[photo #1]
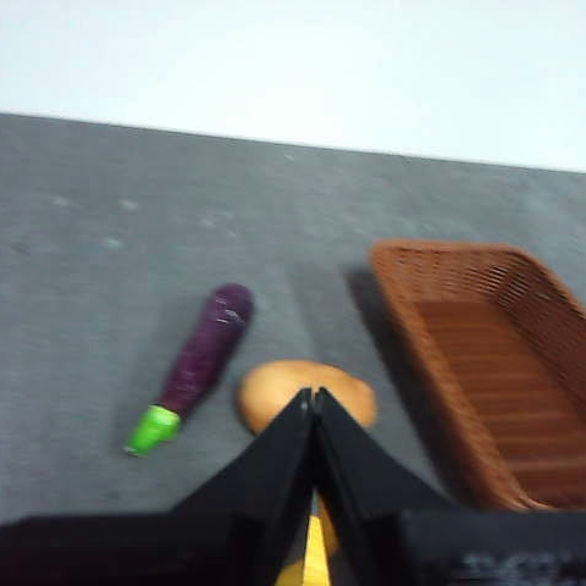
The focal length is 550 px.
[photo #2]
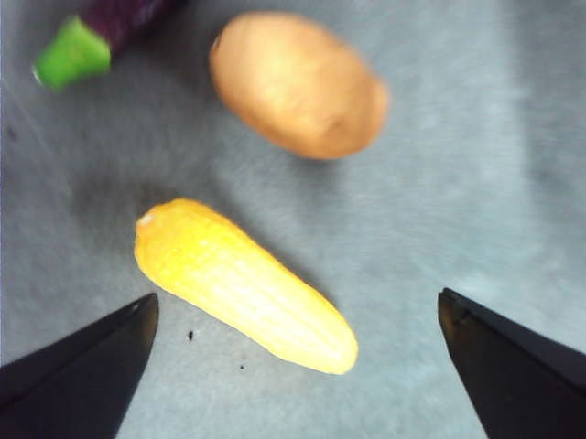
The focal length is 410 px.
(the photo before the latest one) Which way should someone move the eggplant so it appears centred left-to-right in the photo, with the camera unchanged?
right
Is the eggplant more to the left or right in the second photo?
left
